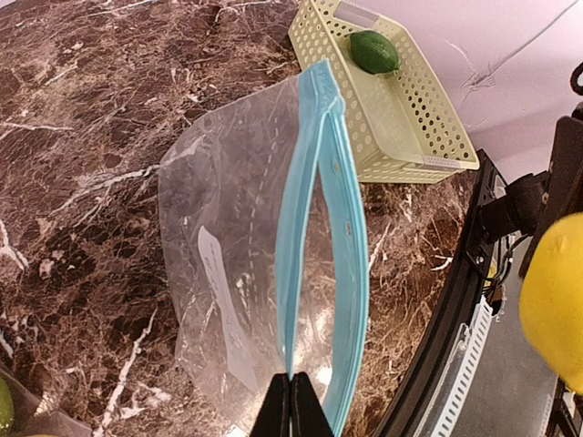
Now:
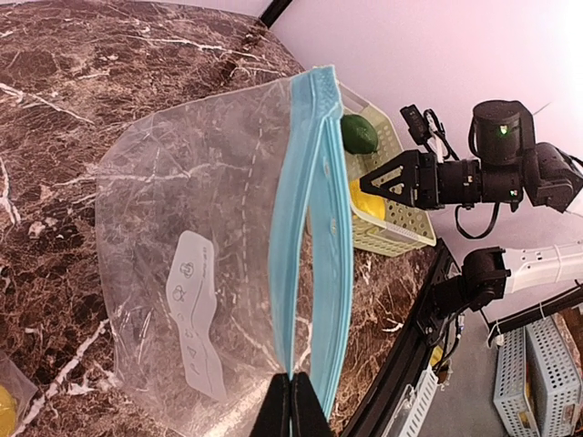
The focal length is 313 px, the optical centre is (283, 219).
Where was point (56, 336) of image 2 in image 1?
[96, 368]
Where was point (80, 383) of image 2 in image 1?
[130, 406]
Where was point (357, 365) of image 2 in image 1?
[408, 315]
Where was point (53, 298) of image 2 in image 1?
[82, 332]
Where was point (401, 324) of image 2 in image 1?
[450, 258]
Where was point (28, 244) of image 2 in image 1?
[43, 286]
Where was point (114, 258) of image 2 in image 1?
[131, 271]
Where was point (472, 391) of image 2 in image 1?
hidden
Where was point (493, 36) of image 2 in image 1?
out of view
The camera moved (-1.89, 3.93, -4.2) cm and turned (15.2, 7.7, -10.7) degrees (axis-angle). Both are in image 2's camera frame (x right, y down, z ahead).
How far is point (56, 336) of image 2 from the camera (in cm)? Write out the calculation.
In image 1: (96, 368)
Lens distortion: too large to triangulate
Depth ≈ 17.7 cm
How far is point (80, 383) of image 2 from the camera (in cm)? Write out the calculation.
In image 1: (130, 406)
Lens distortion: too large to triangulate
Depth ≈ 17.2 cm
